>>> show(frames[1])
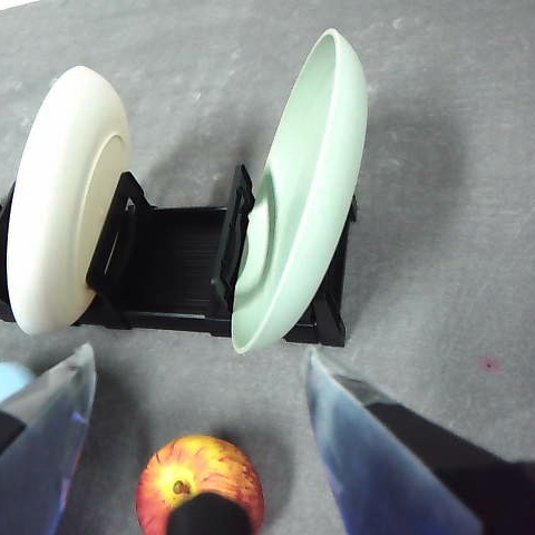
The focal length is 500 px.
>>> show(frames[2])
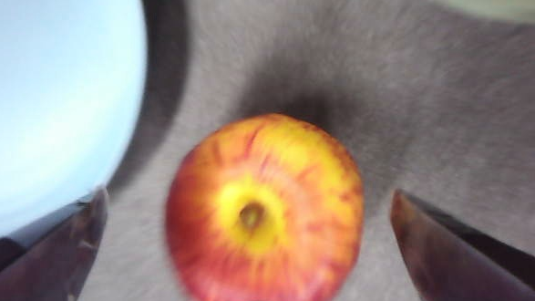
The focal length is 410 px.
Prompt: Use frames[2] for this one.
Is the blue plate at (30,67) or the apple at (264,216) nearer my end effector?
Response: apple

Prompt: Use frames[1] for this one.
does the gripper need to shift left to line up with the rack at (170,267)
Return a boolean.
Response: true

